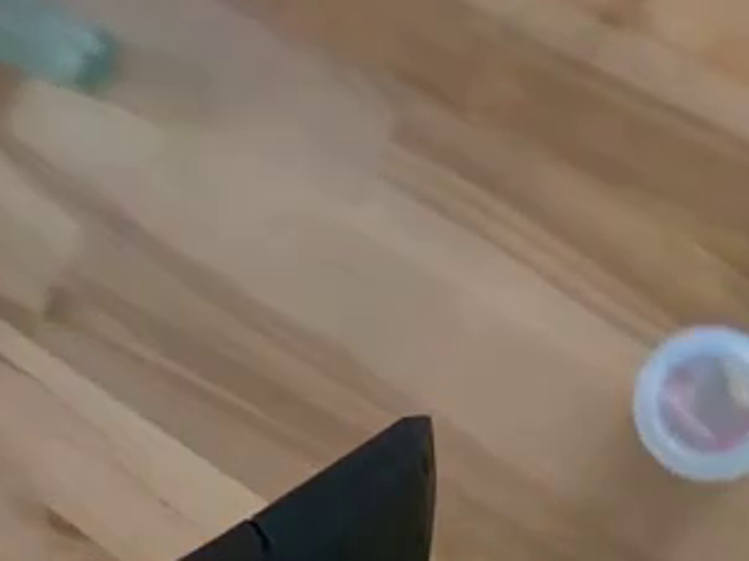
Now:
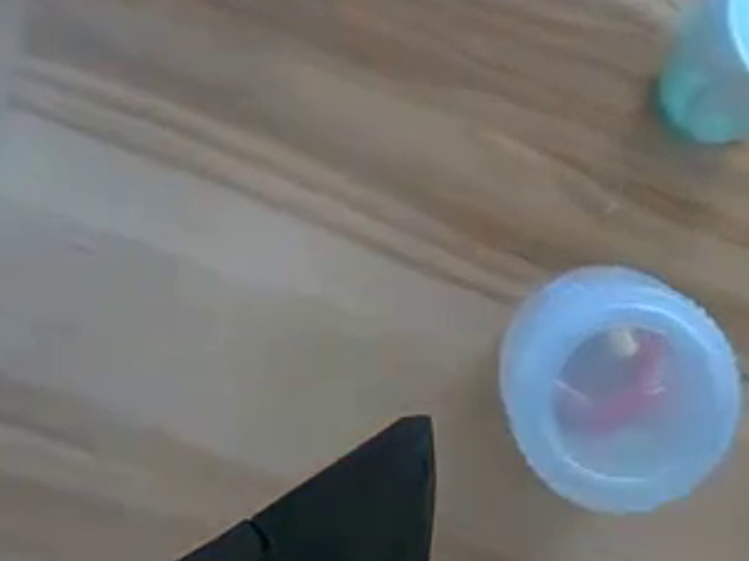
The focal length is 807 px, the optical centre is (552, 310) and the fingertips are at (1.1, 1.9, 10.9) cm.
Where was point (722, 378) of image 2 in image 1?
out of view
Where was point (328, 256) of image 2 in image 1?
[552, 304]
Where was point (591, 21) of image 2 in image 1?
out of view
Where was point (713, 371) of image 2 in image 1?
out of view
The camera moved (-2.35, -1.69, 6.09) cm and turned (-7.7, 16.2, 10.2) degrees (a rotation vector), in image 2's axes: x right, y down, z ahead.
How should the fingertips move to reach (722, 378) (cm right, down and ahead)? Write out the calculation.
Match in image 1: out of view, so can't triangulate
Depth ≈ 10.8 cm
Right of the camera = (x - centre x) * depth / focal length = (722 - 552) * 10.8 / 807 = 2.3 cm
Down from the camera = (y - centre y) * depth / focal length = (378 - 310) * 10.8 / 807 = 0.9 cm
From the fingertips = (right, down, depth) - fingertips = (2.3, 0.9, 10.8) - (1.1, 1.9, 10.9) = (1.2, -1.0, -0.1) cm
Would closing now pinch that exact spot? yes
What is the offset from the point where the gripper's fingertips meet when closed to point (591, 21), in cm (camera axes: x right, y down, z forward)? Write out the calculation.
Match in image 1: out of view, so can't triangulate
Depth ≈ 16.3 cm
Right of the camera = (x - centre x) * depth / focal length = (591 - 552) * 16.3 / 807 = 0.8 cm
Down from the camera = (y - centre y) * depth / focal length = (21 - 310) * 16.3 / 807 = -5.8 cm
From the fingertips = (right, down, depth) - fingertips = (0.8, -5.8, 16.3) - (1.1, 1.9, 10.9) = (-0.3, -7.7, 5.4) cm
Would closing now pinch that exact spot? no
